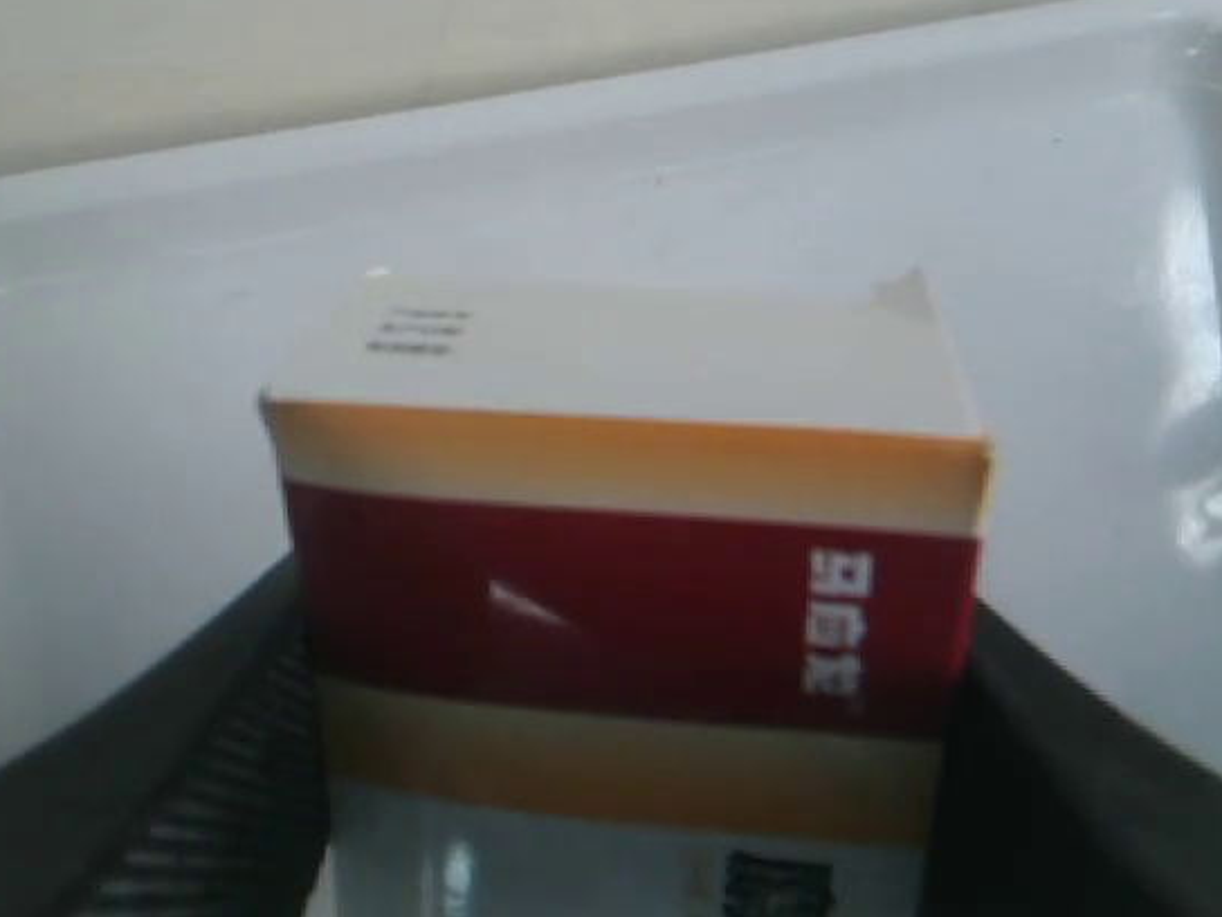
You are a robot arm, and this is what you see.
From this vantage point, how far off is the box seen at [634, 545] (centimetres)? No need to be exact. 8cm
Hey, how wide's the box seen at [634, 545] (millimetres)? 52mm
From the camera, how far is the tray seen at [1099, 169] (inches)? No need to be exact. 8in
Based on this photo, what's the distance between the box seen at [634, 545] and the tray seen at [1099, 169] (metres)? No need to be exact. 0.16m
